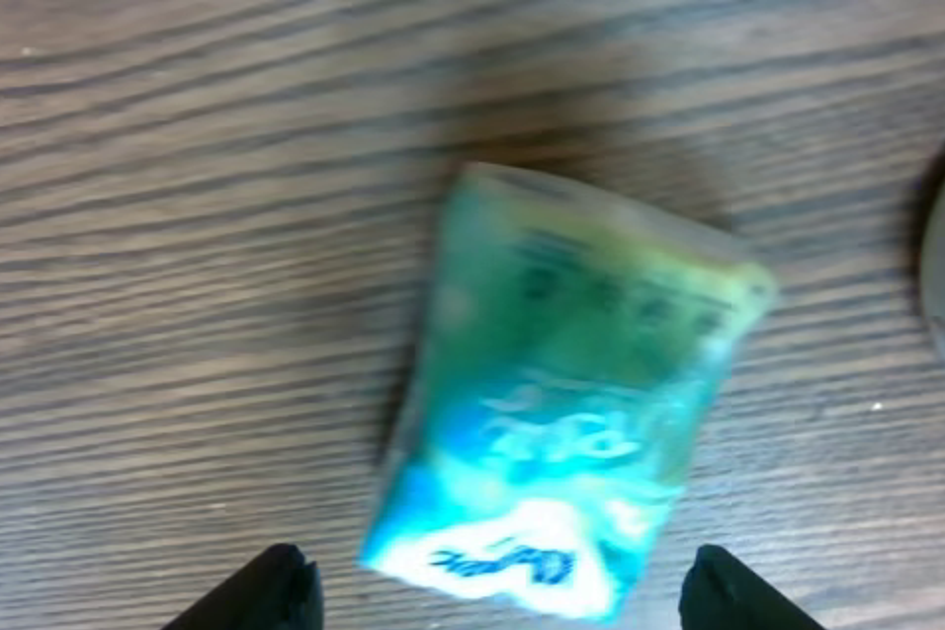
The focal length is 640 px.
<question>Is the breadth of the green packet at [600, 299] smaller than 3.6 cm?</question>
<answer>no</answer>
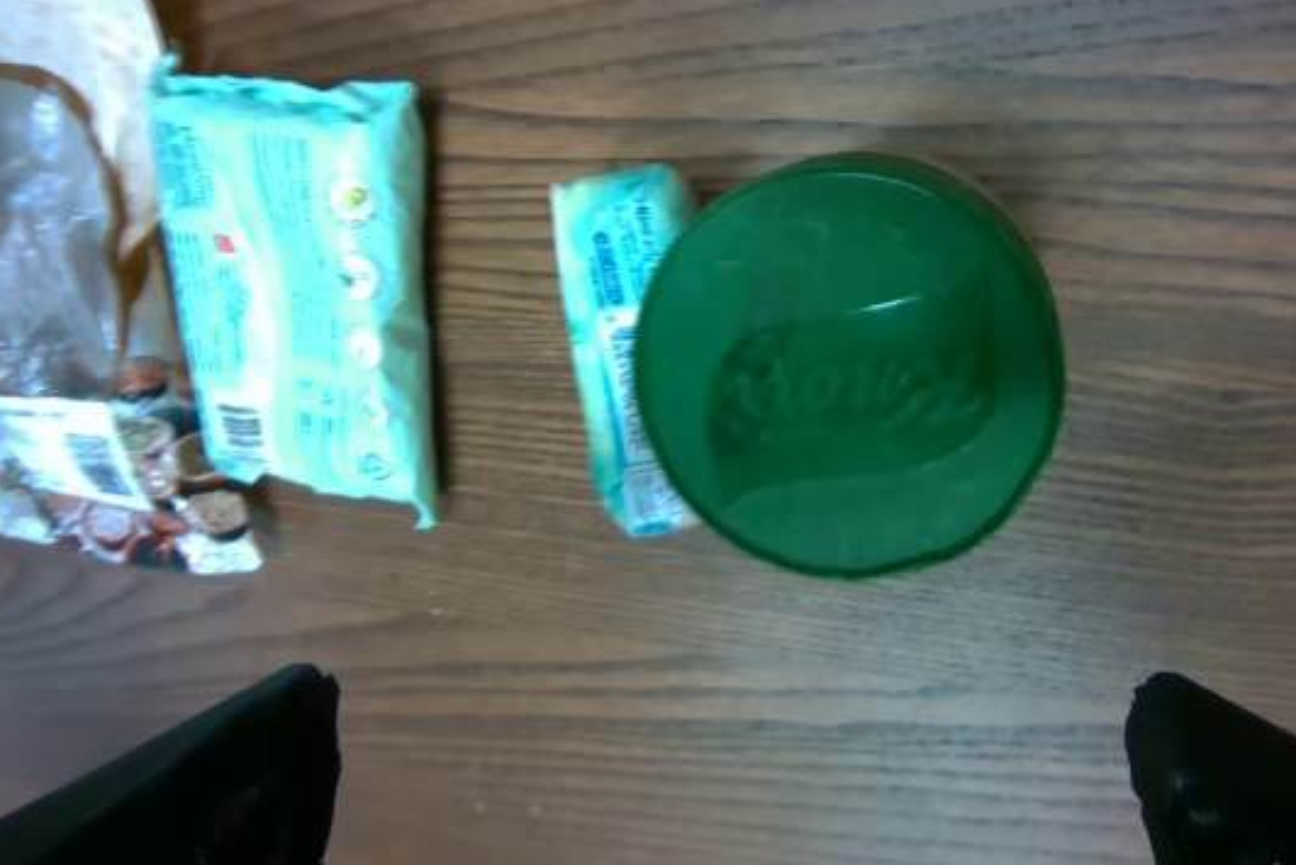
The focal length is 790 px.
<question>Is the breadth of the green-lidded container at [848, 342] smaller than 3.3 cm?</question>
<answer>no</answer>
